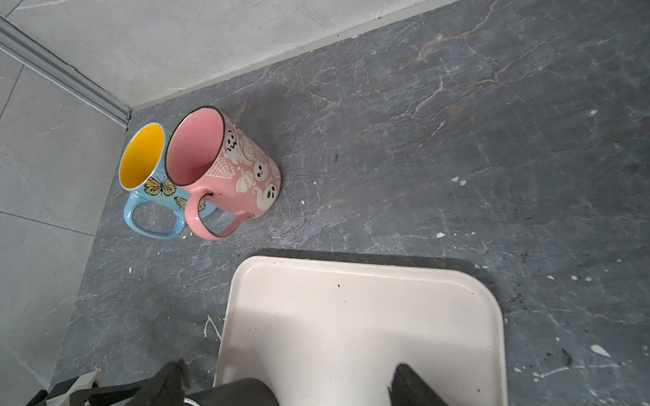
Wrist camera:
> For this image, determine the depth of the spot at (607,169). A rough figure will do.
about 254 mm
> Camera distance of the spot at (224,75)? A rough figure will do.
about 495 mm
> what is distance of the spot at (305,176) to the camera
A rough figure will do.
about 357 mm
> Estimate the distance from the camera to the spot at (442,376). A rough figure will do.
about 239 mm
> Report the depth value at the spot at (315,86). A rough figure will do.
about 400 mm
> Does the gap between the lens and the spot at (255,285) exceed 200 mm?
yep
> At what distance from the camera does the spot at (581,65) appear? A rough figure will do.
about 287 mm
